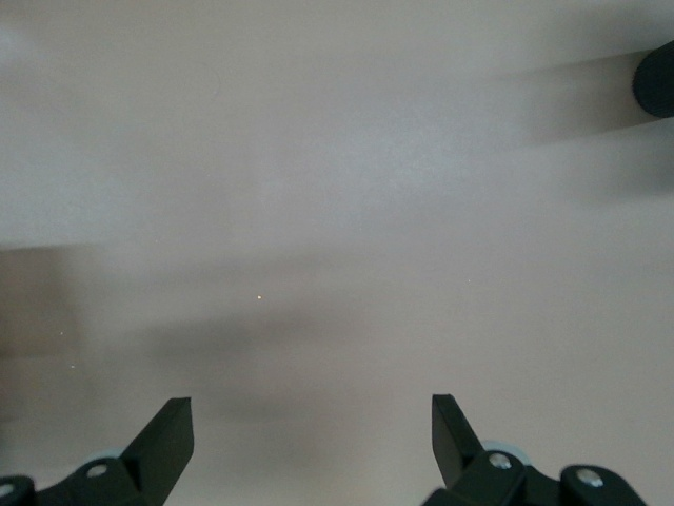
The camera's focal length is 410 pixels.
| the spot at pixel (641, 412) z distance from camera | 62.0 cm. |
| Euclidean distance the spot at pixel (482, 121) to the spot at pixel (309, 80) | 24.9 cm. |
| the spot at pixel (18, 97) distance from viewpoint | 57.5 cm. |
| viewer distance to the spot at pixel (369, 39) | 55.5 cm. |
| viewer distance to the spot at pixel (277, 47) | 55.9 cm. |
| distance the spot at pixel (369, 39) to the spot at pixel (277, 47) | 12.6 cm. |
